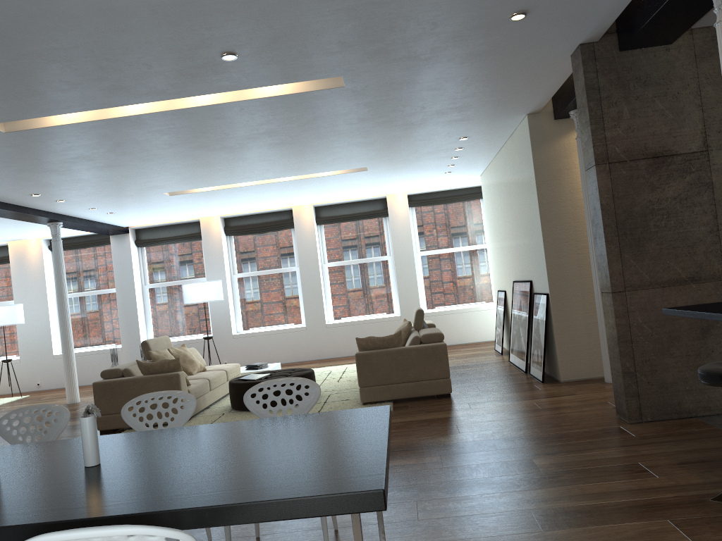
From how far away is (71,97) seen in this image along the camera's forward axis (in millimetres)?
4796

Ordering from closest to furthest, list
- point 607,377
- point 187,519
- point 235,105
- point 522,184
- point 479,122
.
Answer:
point 187,519
point 235,105
point 607,377
point 479,122
point 522,184

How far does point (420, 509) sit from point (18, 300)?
1145 centimetres

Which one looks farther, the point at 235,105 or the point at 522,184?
the point at 522,184

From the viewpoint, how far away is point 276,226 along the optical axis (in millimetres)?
12387

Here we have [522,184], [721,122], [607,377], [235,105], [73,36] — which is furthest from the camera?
[522,184]

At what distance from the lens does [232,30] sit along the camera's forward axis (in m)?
3.95

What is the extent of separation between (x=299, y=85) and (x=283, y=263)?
7415 millimetres

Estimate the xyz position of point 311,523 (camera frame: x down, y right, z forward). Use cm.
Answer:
(143, -28, 352)

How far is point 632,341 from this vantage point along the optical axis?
4845 mm

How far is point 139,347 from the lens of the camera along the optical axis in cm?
1228

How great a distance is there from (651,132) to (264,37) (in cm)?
303

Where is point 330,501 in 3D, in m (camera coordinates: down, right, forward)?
(0.63, -0.08, 1.72)

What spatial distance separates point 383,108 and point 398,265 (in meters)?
6.13

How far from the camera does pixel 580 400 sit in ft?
19.2

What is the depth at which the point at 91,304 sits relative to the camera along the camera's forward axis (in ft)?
41.7

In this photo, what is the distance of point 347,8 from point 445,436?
3324 mm

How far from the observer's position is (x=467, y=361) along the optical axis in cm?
949

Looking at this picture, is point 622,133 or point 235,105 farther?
point 235,105

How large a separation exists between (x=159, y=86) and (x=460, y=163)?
5674 millimetres

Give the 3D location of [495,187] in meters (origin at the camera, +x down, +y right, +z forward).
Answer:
(-1.27, 2.06, 9.58)

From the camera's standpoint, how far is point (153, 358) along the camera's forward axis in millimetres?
7738

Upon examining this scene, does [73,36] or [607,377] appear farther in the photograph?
[607,377]
